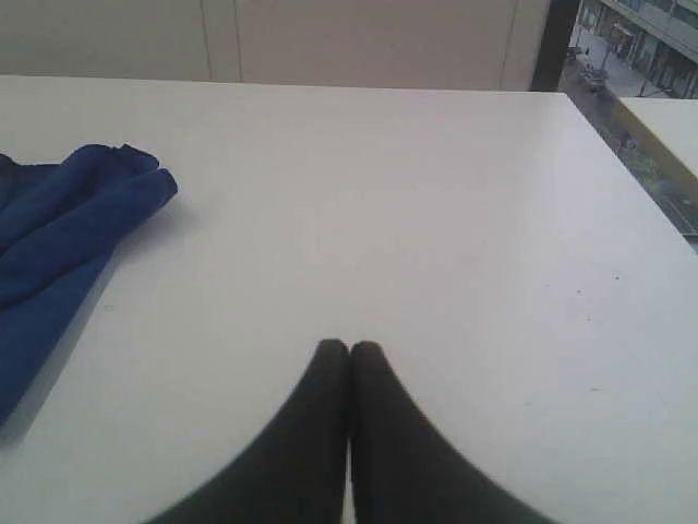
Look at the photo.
[INFO] point x=520, y=180 z-depth: 52 cm
[INFO] more distant: point x=46, y=298 or point x=369, y=137: Point x=369, y=137
[INFO] viewer distance to point x=670, y=269: 41 cm
[INFO] depth of point x=173, y=464: 27 cm
[INFO] less depth (point x=292, y=324 vs point x=275, y=219): Point x=292, y=324
[INFO] est. distance point x=275, y=219 to point x=173, y=464: 22 cm
